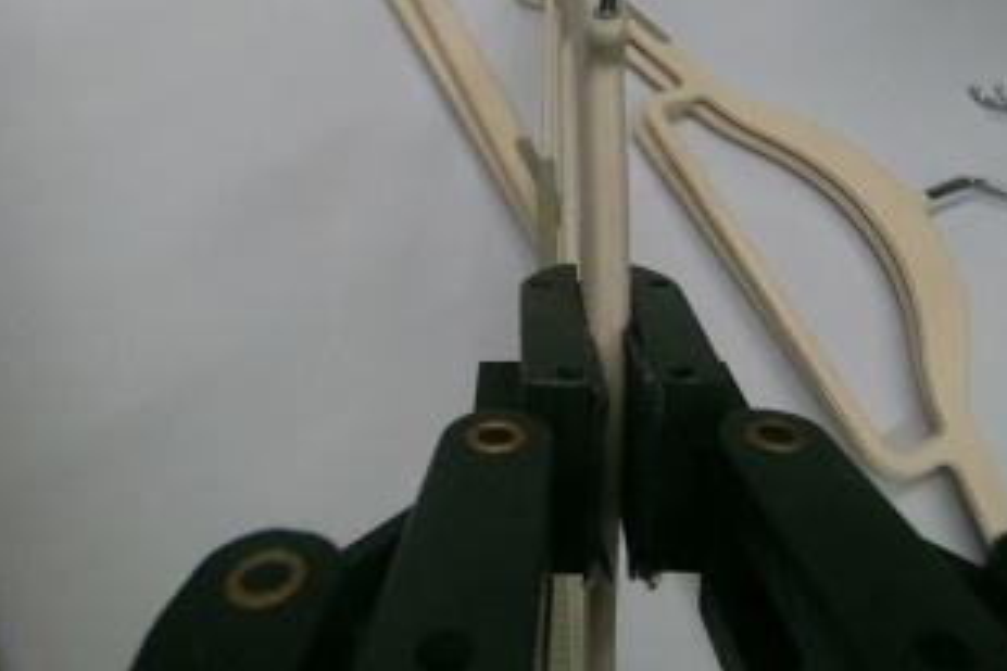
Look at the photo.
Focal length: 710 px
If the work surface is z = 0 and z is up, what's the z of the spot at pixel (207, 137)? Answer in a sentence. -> Relative to the work surface, the height of the spot at pixel (207, 137) is 0.0 centimeters.
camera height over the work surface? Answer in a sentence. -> The camera is 20.6 centimeters above the work surface.
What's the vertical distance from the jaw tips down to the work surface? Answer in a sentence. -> The fingertips are 10.3 centimeters off the work surface.
